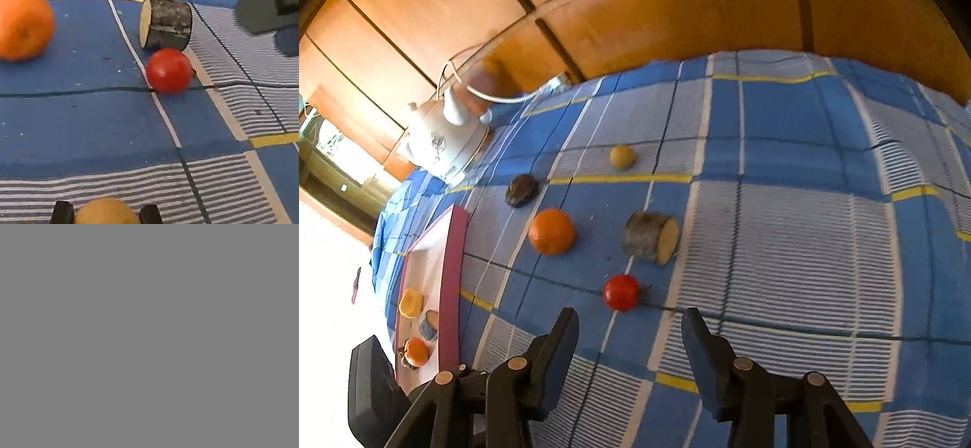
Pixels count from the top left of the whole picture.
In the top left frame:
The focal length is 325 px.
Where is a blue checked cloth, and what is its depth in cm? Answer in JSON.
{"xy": [54, 131], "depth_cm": 15.0}
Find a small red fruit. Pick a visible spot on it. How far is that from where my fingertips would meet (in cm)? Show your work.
Where the fingertips would meet: at (102, 213), depth ≈ 13.1 cm
Small red fruit: at (169, 70), depth ≈ 16.6 cm
Forward = object depth − fingertip depth = 16.6 − 13.1 = 3.5 cm
Right of the fingertips ≈ 3.5 cm
Down from the fingertips ≈ -6.5 cm
Straight-line distance = √(forward² + right² + down²) = √(3.5² + 3.5² + (-6.5)²) = 8.2 cm
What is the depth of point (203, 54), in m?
0.214
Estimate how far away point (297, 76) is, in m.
0.223
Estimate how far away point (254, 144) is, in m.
0.163
